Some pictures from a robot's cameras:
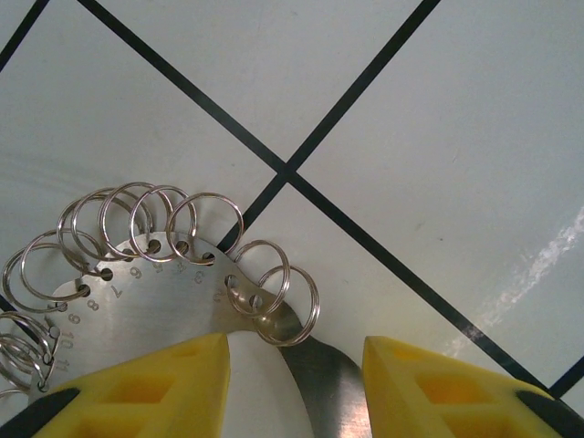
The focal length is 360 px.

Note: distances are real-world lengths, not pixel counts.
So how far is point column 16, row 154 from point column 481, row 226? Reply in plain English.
The distance separating point column 16, row 154 and point column 481, row 226 is roughly 15.3 cm.

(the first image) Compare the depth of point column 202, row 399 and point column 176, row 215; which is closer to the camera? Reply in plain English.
Point column 202, row 399 and point column 176, row 215 differ in depth, and the closer of them is point column 202, row 399.

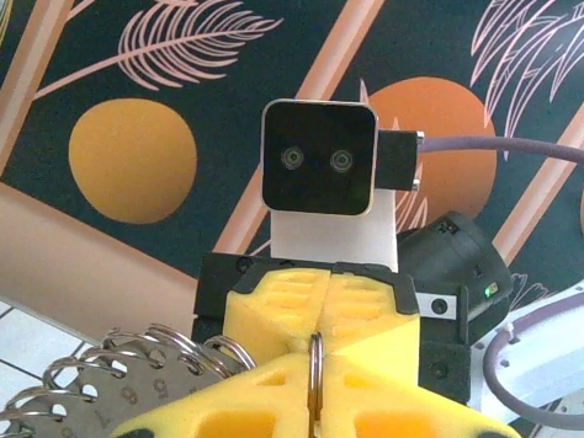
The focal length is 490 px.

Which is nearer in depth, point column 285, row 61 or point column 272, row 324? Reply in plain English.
Out of point column 285, row 61 and point column 272, row 324, closest to the camera is point column 272, row 324.

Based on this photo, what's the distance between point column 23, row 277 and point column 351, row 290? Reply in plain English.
The real-world distance between point column 23, row 277 and point column 351, row 290 is approximately 71.2 cm.

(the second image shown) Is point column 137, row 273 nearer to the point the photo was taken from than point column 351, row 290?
nope

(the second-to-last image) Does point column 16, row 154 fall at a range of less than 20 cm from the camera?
yep

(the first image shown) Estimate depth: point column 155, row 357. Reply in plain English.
Point column 155, row 357 appears at a camera distance of 7.7 cm.

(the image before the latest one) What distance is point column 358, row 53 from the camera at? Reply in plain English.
Point column 358, row 53 appears at a camera distance of 10.6 cm.

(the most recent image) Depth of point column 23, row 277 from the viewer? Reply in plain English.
Point column 23, row 277 appears at a camera distance of 72.1 cm.

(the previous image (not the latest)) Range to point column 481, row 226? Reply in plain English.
Seen from the camera, point column 481, row 226 lies at a depth of 10.3 cm.

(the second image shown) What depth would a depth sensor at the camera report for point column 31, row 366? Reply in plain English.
Seen from the camera, point column 31, row 366 lies at a depth of 57.0 cm.

